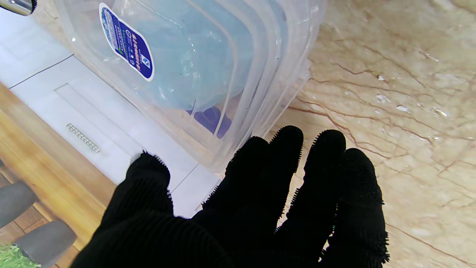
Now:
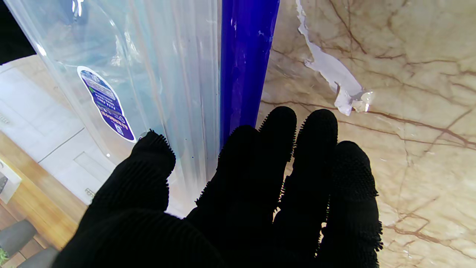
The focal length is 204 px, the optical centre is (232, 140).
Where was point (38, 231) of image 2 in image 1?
[4, 163]
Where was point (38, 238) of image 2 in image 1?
[4, 171]
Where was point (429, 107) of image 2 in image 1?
out of view
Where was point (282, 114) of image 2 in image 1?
moved
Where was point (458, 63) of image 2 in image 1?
out of view
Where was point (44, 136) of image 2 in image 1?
[18, 60]
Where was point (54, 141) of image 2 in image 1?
[32, 67]
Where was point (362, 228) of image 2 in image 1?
on the gripper
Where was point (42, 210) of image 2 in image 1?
[11, 141]
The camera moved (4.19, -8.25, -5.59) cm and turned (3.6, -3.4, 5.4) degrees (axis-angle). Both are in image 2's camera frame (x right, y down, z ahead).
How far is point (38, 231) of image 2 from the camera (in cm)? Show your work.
In image 1: (4, 163)
Lens distortion: too large to triangulate
Depth by eye ≈ 36.8 cm
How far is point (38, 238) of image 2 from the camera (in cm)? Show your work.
In image 1: (4, 171)
Lens distortion: too large to triangulate
Depth by eye ≈ 36.0 cm
